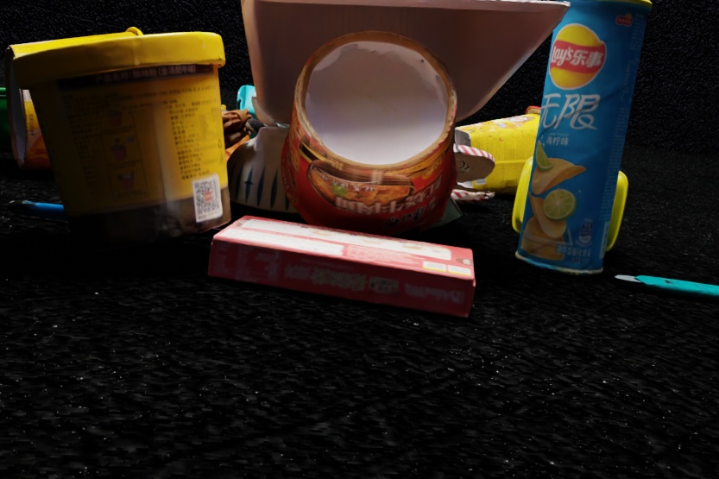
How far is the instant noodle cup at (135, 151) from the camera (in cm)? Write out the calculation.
Endpoints: (13, 61), (225, 61)
Real size ~ 12.7 cm
Apparent size = 225 - 13 = 212 px
Focal length ~ 790 px
Depth = focal length * real size / apparent size = 790 * 12.7 / 212 = 47.3 cm
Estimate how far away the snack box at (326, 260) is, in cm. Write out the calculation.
Endpoints: (211, 242), (476, 285)
Real size ~ 16.3 cm
Apparent size = sqrt((476 - 211)**2 + (285 - 242)**2) = 268 px
Depth = focal length * real size / apparent size = 790 * 16.3 / 268 = 48.0 cm
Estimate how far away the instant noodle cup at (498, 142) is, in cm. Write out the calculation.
Endpoints: (499, 118), (499, 194)
Real size ~ 9.5 cm
Apparent size = 194 - 118 = 76 px
Depth = focal length * real size / apparent size = 790 * 9.5 / 76 = 98.8 cm
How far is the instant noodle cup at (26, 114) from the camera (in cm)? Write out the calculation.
Endpoints: (130, 27), (30, 168)
Real size ~ 15.5 cm
Apparent size = sqrt((130 - 30)**2 + (168 - 27)**2) = 173 px
Depth = focal length * real size / apparent size = 790 * 15.5 / 173 = 70.8 cm
